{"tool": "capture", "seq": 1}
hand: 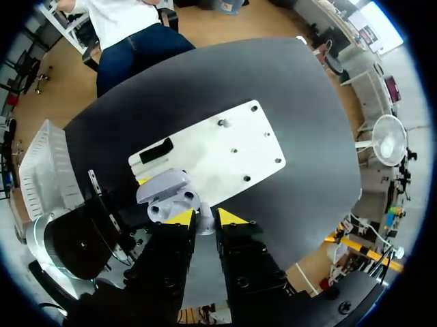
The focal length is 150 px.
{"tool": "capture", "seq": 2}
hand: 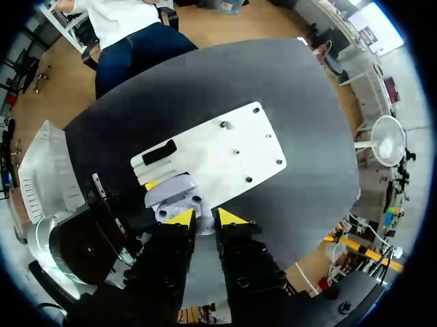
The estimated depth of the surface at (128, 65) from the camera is 0.517 m.
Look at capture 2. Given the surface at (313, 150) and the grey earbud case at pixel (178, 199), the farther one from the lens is the surface at (313, 150).
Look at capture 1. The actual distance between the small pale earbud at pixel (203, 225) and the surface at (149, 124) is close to 0.240 m.
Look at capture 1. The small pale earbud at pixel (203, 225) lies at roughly 0.104 m from the camera.
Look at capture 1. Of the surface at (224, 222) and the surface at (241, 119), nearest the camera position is the surface at (224, 222).
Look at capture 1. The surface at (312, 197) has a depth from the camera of 0.306 m.
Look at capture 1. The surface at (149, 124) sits 0.272 m from the camera.
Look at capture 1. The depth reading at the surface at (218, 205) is 0.280 m.
